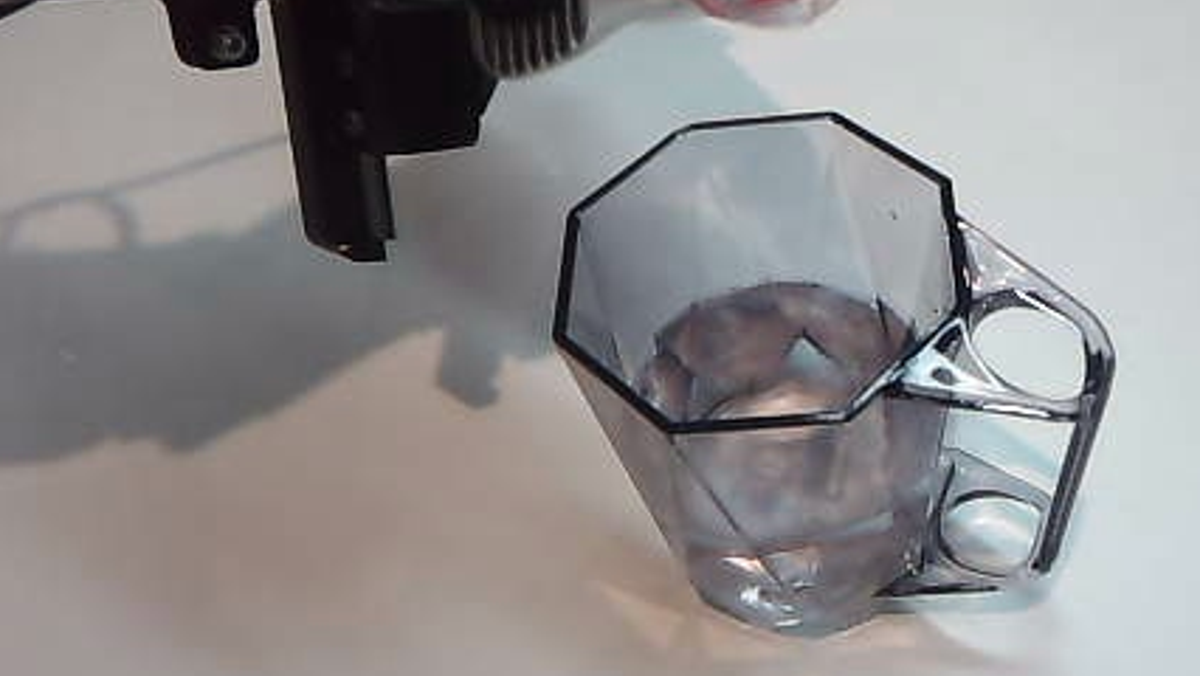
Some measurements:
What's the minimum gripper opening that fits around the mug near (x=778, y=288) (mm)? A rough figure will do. 89
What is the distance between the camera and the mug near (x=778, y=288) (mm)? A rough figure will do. 296
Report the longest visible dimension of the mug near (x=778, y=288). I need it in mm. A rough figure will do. 125
